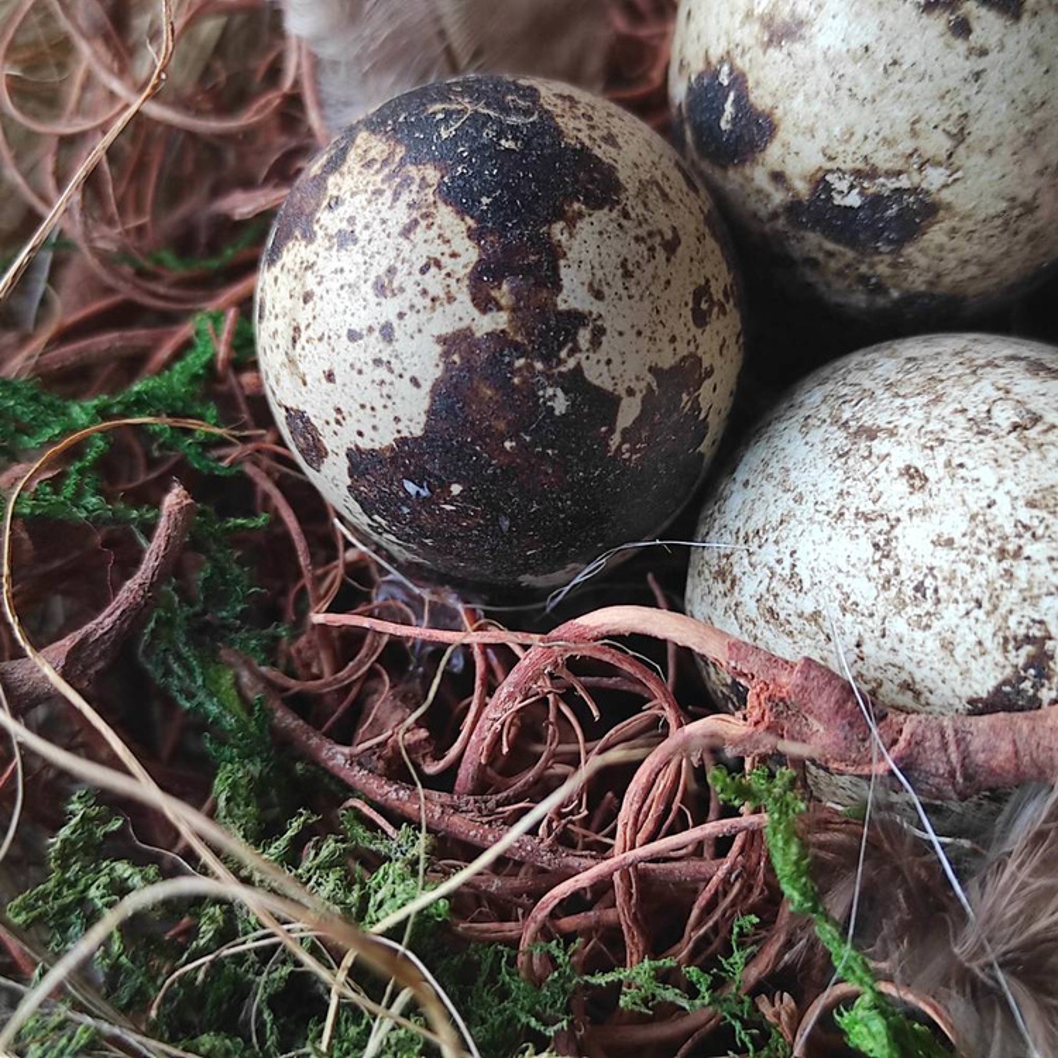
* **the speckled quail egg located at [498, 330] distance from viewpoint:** 8cm
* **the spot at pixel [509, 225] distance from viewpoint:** 8cm
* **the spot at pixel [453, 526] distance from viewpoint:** 9cm
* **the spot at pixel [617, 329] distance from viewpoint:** 8cm
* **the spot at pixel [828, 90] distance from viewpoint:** 9cm
